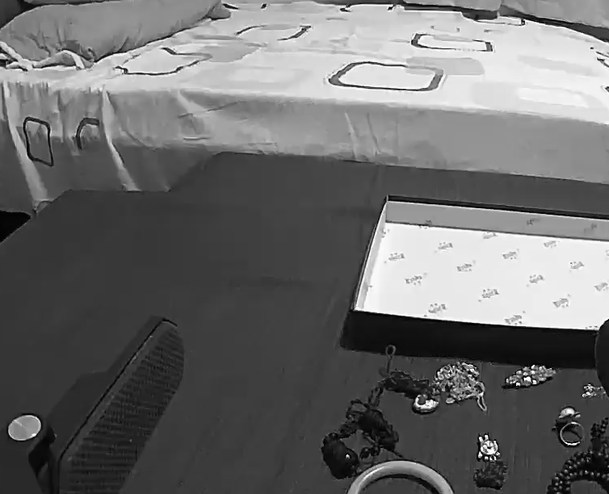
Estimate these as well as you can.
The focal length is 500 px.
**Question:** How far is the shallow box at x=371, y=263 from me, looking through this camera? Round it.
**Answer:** 49 centimetres

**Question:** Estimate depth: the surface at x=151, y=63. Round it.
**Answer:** 109 centimetres

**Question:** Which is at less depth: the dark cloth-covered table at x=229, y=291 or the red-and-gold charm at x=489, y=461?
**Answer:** the red-and-gold charm

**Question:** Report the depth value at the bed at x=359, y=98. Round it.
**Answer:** 81 centimetres

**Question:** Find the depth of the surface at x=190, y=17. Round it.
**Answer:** 155 centimetres

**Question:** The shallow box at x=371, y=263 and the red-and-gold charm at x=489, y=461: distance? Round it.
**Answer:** 24 centimetres

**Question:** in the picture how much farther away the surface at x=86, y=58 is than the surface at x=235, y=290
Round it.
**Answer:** 65 centimetres

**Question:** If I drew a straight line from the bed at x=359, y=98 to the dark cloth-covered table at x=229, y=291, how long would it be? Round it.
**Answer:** 46 centimetres

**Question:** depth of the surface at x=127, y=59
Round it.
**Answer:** 116 centimetres

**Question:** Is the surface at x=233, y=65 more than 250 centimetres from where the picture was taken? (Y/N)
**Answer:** N

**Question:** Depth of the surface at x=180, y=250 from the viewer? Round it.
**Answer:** 55 centimetres

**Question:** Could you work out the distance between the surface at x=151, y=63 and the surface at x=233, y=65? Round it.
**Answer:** 22 centimetres

